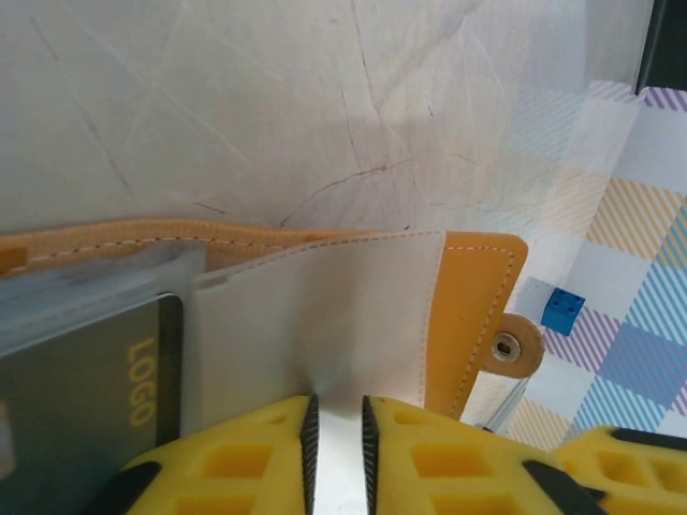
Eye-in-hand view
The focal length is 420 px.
> Please estimate the fingertips' distance from the card holder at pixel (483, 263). Roughly is fine. Tell me briefly.
Around 5 cm to the card holder.
